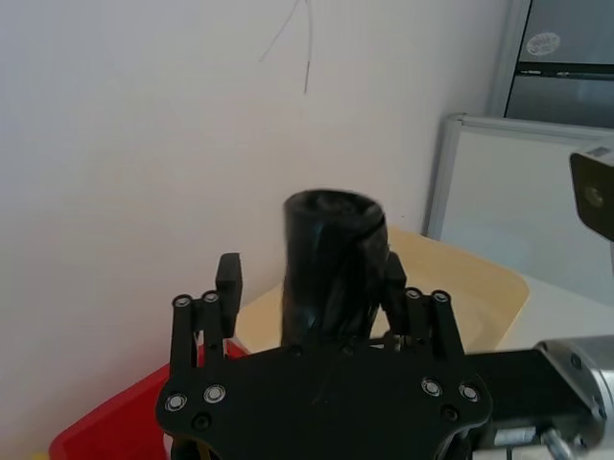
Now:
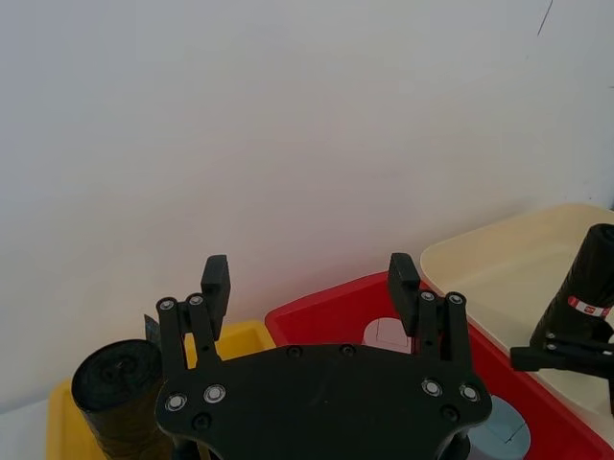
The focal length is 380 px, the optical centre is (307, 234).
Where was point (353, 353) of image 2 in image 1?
on the gripper
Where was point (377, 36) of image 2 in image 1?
[129, 117]
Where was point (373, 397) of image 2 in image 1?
on the gripper
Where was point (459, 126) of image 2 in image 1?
[252, 183]
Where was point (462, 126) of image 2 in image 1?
[256, 183]
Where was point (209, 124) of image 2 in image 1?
out of view
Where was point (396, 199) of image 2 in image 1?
[205, 265]
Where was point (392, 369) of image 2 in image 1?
on the gripper
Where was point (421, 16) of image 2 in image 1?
[176, 92]
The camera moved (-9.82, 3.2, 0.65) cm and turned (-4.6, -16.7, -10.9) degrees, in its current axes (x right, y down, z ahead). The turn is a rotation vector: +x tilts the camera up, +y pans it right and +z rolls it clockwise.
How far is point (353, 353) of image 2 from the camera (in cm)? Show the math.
Match in image 1: it moves with the camera, so can't triangulate
Depth by eye ≈ 11.0 cm
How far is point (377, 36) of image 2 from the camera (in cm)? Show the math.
Match in image 1: (129, 117)
Lens distortion: small
With the camera's turn undone = (129, 117) rotated by (4.6, 16.7, 10.9) degrees = (273, 73)
Disparity in x = 273 - 377 = -104 px
Pixels from centre = 273 - 307 = -34 px
Depth = (focal length * move right - pixels from centre * move ahead) / disparity = (380 * (-9.82) - (-34) * 0.65) / (-104) = (-3731.6 - (-22.1)) / (-104) = -3709.5 / (-104) = 35.7 cm
